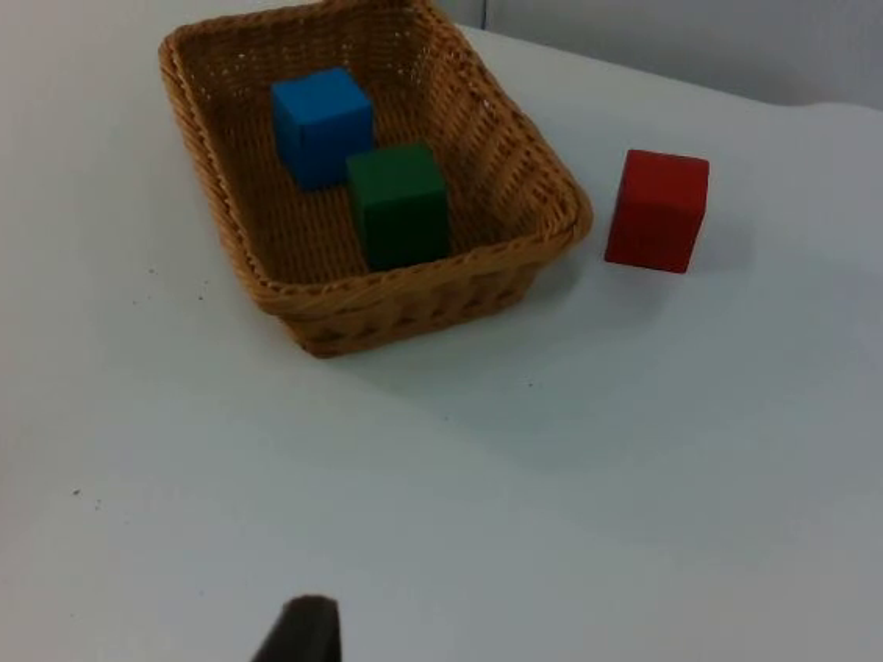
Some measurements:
<question>If this photo is mirrored horizontally, which side of the green cube at pixel 394,183 will the red cube at pixel 661,191 be on, left or right?</question>
<answer>Left</answer>
<question>Is it true that the red cube at pixel 661,191 is anywhere but the left half of the image?</question>
<answer>Yes</answer>
